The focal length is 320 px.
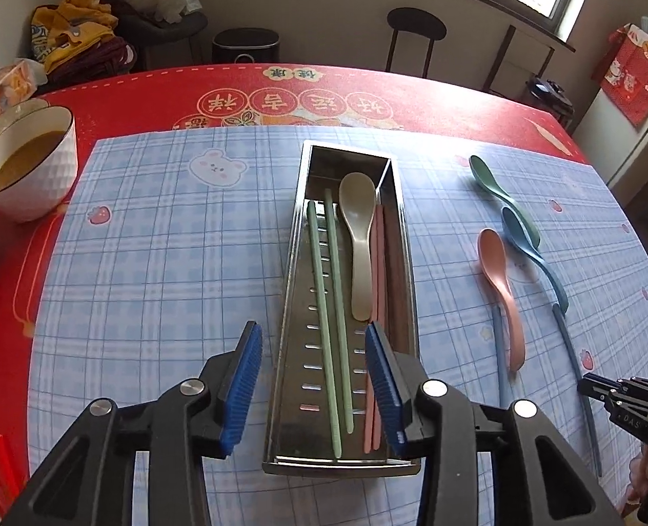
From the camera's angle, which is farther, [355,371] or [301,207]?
[301,207]

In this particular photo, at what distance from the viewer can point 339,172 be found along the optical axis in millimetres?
323

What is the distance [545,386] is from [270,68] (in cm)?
59.8

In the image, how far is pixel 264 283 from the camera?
0.843 ft

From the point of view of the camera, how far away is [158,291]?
0.235 m

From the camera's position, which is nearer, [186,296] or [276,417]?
[276,417]

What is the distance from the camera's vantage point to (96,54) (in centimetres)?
44.2

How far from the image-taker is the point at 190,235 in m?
0.268

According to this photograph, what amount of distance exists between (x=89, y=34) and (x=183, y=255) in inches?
27.30

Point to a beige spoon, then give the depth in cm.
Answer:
(359, 235), 27.7 cm

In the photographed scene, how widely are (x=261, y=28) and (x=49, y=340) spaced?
3.893 feet

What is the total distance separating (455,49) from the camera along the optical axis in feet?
3.645

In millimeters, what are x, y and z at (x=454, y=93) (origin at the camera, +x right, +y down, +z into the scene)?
(269, -339, 534)

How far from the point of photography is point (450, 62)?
116.8 cm

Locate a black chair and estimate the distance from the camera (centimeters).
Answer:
(416, 21), 92.5 centimeters

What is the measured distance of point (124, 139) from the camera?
1.056 ft

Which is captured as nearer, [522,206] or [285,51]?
[522,206]

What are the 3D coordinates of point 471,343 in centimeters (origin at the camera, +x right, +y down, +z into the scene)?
(13.3, 7.3, 25.7)

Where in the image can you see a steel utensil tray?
(296, 286)

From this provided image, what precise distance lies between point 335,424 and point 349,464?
0.033m
